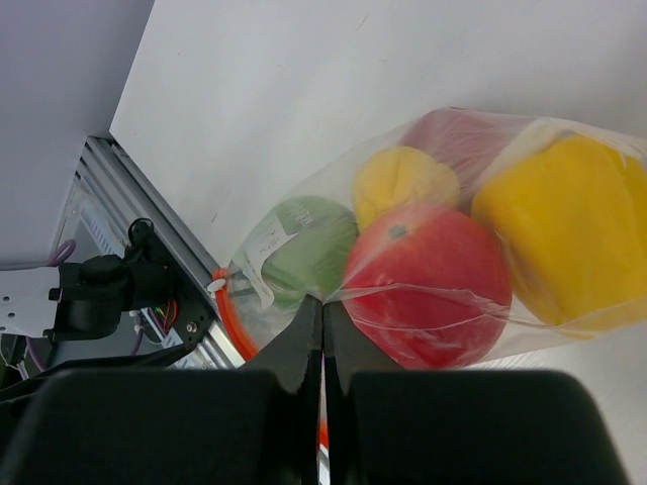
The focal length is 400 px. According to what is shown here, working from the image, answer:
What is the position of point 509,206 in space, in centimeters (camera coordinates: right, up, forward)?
(10.3, 2.3, 22.3)

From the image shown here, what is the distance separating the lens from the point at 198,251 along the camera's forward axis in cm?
52.0

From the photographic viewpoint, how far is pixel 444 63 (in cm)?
33.2

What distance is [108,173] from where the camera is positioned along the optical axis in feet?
2.075

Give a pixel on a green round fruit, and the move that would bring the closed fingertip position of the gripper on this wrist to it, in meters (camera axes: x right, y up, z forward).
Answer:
(308, 248), offset (-0.009, 0.019, 0.077)

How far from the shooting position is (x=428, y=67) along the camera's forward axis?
1.117 ft

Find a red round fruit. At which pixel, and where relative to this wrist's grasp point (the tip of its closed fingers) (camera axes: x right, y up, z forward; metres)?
(425,288), offset (0.046, 0.001, 0.029)

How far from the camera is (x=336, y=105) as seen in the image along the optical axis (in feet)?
1.289

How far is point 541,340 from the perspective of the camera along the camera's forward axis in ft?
0.952

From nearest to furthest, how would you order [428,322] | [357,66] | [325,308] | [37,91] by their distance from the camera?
[325,308] < [428,322] < [357,66] < [37,91]

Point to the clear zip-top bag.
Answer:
[338, 187]

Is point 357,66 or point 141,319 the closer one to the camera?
point 357,66

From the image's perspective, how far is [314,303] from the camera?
0.126 m

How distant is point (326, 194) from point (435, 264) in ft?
0.741

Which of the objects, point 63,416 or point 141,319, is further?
point 141,319

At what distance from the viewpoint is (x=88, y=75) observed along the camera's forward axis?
1.973ft

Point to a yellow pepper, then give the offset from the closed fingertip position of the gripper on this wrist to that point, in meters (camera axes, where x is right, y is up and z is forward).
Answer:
[566, 232], offset (0.135, 0.027, 0.069)

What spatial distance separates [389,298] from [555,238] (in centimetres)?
11.0

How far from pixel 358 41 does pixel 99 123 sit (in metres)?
0.502

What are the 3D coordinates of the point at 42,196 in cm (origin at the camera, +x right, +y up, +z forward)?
(-49.3, 8.7, 67.8)

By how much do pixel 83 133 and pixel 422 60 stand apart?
0.582 metres
